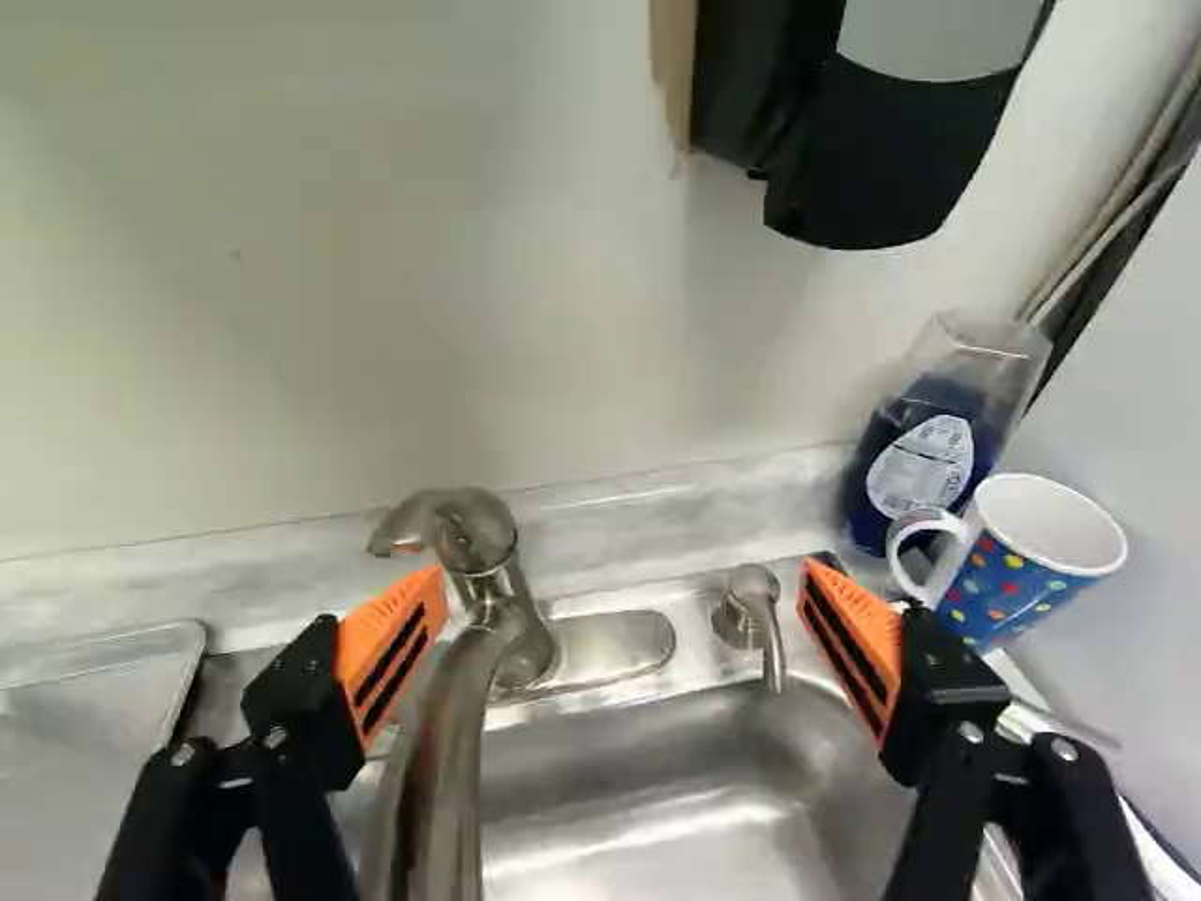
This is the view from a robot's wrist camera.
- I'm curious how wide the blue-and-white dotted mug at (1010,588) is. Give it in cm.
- around 9.0 centimetres
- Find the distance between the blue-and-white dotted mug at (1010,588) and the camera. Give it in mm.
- around 298 millimetres
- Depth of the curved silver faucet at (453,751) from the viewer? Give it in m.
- around 0.154 metres
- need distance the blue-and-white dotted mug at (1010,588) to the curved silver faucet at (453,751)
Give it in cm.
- around 35.4 centimetres
